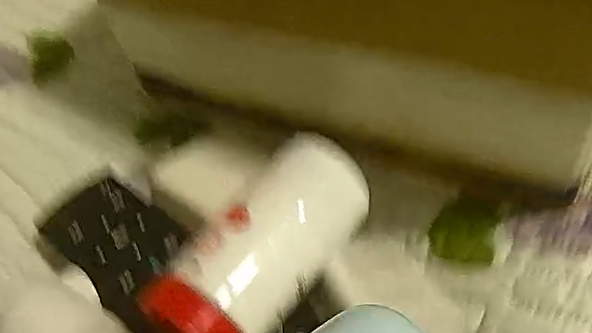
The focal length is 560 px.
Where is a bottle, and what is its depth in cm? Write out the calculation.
Position in the image: (249, 265)
Edge pixels: (220, 213), (310, 286)
Size in the image = √((310 − 220)² + (286 − 213)²) = 116 px
Actual size ≈ 3.6 cm
Depth = focal length × actual size / size in the image = 560 × 3.6 / 116 = 17.4 cm
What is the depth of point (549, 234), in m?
0.199
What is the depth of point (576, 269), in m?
0.188
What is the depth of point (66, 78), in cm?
26.4
